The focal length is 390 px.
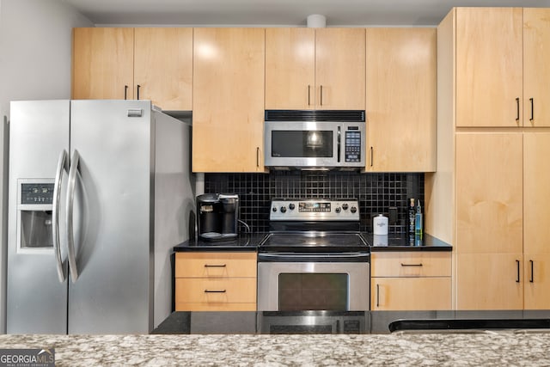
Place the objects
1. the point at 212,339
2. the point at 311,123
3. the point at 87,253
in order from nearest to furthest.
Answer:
the point at 212,339
the point at 87,253
the point at 311,123

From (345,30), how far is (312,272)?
1674 millimetres

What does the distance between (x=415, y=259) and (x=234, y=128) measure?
1489 millimetres

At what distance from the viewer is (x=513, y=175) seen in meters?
2.42

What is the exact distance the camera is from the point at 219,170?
9.09ft

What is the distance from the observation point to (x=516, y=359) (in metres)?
0.62

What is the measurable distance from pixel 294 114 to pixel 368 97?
530mm

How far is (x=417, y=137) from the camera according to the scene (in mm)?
2725

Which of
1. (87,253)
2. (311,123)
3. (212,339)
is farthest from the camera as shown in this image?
(311,123)

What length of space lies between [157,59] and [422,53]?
73.2 inches

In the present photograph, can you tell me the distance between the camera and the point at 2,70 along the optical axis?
2.14 meters

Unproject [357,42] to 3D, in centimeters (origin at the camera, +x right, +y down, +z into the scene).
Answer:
(58, -99, 275)

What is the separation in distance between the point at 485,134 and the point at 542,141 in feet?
1.16

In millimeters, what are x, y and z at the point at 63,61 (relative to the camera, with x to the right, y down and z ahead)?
(-1449, -835, 2680)

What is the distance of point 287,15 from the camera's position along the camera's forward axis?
9.50 feet

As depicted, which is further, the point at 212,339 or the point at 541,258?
the point at 541,258

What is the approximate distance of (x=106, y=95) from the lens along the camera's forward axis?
2787 millimetres

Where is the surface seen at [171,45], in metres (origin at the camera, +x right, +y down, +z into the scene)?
(-0.73, -0.98, 2.77)

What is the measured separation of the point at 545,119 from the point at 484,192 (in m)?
0.59

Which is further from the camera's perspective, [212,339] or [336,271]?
[336,271]

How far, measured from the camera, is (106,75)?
2781 mm

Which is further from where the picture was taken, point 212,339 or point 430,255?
point 430,255

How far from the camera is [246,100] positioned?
2.77m
